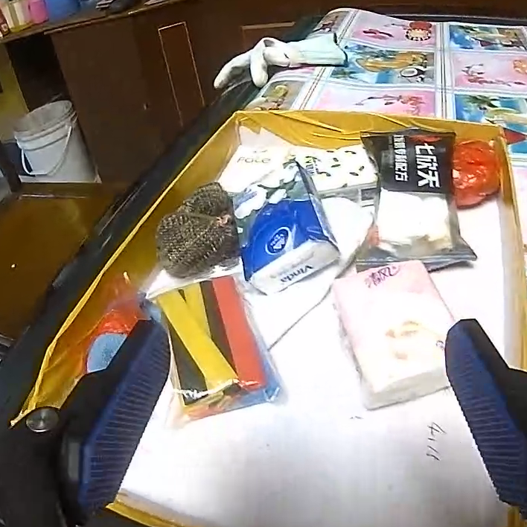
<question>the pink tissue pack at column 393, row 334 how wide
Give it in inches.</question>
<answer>Roughly 2.3 inches.</answer>
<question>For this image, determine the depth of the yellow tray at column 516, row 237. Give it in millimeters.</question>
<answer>Estimated at 256 millimeters.</answer>
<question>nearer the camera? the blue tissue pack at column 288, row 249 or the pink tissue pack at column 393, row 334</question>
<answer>Going with the pink tissue pack.</answer>
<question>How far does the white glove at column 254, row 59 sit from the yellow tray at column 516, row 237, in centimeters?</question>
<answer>I get 41.3 centimeters.</answer>
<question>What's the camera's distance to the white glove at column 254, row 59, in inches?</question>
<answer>Somewhere near 22.1 inches.</answer>
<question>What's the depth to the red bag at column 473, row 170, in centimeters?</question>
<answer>Maybe 31.7 centimeters.</answer>
